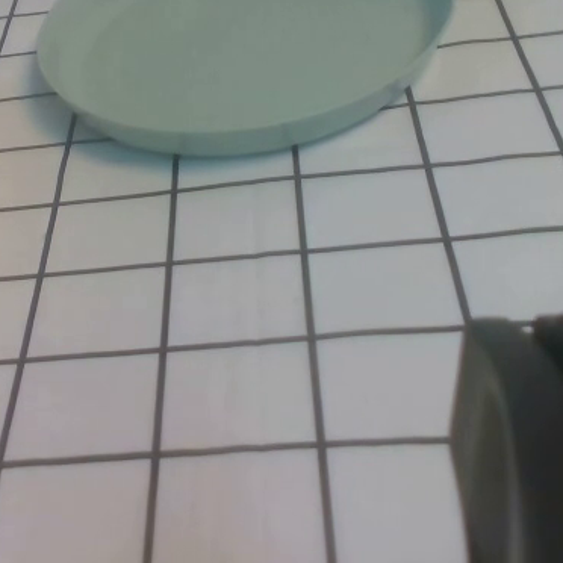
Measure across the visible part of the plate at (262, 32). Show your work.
Real size ~ 20.7 cm
Opposite edges: (38, 65), (452, 5)
Size in the image = sqrt((452 - 38)**2 + (65 - 5)**2) = 418 px
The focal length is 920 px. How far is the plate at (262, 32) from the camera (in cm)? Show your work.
Distance = focal length * real size / size in the image = 920 * 20.7 / 418 = 45.6 cm
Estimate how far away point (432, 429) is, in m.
0.286
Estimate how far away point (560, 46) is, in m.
0.432
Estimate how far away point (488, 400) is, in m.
0.106
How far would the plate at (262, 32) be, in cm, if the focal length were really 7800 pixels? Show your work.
Distance = focal length * real size / size in the image = 7800 * 20.7 / 418 = 386.3 cm
